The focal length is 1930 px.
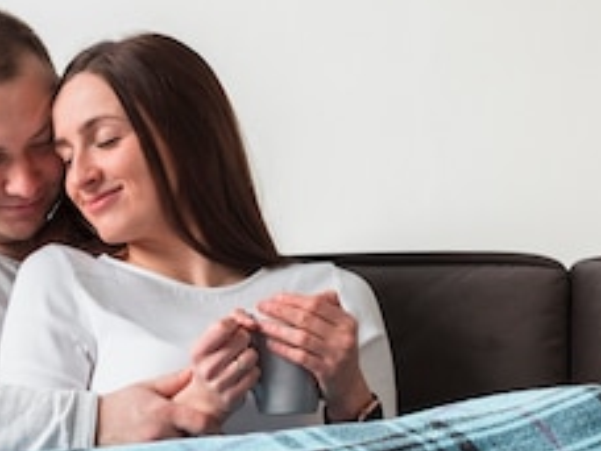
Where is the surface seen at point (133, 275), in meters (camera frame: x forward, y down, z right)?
(2.35, 0.06, -0.20)

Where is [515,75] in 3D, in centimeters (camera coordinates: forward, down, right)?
(283, -22, 31)

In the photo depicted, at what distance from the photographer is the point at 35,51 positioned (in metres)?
2.44

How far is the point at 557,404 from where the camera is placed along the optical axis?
1.78 meters

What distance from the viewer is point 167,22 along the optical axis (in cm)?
291

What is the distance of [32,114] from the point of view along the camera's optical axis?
2376 millimetres

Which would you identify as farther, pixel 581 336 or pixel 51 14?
pixel 51 14

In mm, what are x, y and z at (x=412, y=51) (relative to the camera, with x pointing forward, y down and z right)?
(2857, -257, 165)

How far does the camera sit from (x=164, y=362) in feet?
7.25

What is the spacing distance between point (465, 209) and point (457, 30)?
27 centimetres

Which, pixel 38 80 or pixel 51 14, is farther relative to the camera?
pixel 51 14

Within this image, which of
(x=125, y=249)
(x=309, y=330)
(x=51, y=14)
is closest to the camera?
(x=309, y=330)

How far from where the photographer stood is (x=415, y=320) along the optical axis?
2464mm

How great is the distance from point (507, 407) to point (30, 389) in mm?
588

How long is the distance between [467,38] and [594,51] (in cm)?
19

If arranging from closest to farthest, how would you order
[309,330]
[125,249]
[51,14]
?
[309,330] < [125,249] < [51,14]

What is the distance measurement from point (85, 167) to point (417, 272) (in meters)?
0.46

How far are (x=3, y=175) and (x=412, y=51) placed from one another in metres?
0.73

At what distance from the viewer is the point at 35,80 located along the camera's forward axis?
2.39 metres

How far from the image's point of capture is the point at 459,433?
5.86 ft

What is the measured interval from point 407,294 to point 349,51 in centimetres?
53

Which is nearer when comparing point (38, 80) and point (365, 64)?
point (38, 80)

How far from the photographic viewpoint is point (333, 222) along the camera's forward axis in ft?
9.33
